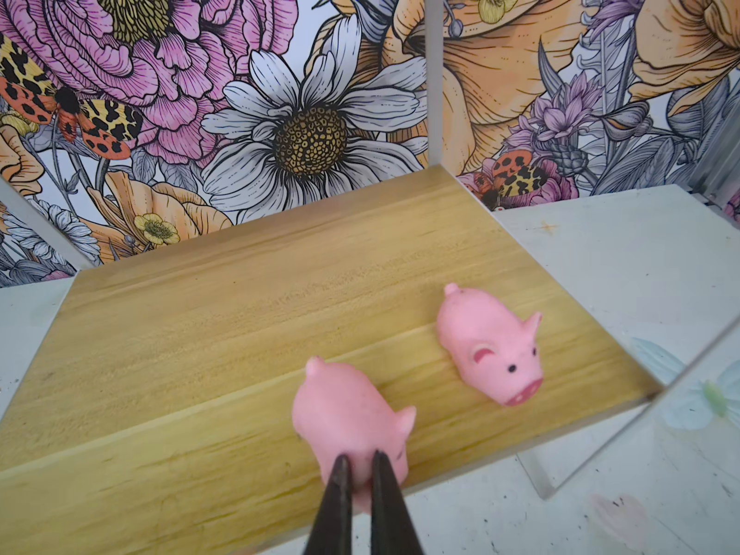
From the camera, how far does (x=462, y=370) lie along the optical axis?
127mm

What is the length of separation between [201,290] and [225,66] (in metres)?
0.293

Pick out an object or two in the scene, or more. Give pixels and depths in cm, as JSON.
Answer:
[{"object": "held pig", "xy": [349, 422], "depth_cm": 9.4}, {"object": "shelf", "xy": [190, 336], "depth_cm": 17.0}]

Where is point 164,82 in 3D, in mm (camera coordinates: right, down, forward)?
(-241, -213, 368)

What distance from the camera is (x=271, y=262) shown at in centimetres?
20.5

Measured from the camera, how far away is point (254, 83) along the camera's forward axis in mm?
375

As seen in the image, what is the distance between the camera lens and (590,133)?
441 millimetres

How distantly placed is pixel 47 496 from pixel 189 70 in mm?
397

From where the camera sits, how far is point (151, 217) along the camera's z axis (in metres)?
0.481

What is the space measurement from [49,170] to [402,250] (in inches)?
20.92

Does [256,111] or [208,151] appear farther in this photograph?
[208,151]

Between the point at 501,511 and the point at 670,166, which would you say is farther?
the point at 670,166

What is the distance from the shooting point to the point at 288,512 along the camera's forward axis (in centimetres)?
10.8

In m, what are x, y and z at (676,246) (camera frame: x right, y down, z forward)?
(0.370, -0.034, 0.388)

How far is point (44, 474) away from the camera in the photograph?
12.8 centimetres

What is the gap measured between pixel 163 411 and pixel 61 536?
5.0cm

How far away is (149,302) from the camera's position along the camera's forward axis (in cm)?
19.4

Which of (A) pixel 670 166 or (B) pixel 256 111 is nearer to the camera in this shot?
(B) pixel 256 111
